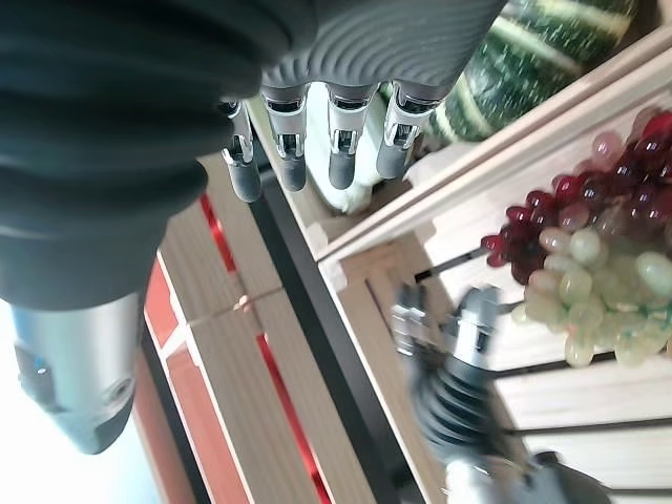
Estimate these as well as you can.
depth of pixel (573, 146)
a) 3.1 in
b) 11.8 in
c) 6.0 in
b
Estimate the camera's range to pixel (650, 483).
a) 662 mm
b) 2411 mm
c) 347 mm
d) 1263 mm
c
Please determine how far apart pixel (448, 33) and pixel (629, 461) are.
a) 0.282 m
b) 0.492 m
b
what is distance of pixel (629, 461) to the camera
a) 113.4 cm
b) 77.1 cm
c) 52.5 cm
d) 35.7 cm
d
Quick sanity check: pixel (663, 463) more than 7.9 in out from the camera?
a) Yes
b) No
a
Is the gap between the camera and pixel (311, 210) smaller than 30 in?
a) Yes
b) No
a
